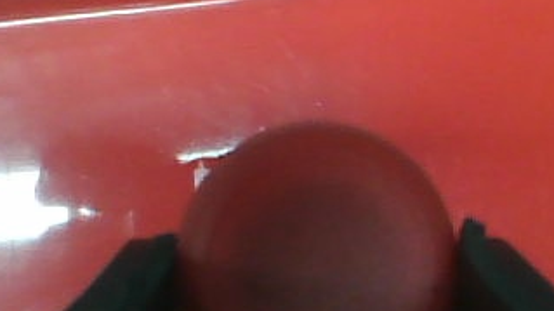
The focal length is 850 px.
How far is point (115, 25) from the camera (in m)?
0.200
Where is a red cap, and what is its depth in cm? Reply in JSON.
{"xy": [316, 270], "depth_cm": 11.2}
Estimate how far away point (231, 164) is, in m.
0.118
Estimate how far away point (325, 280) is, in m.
0.112
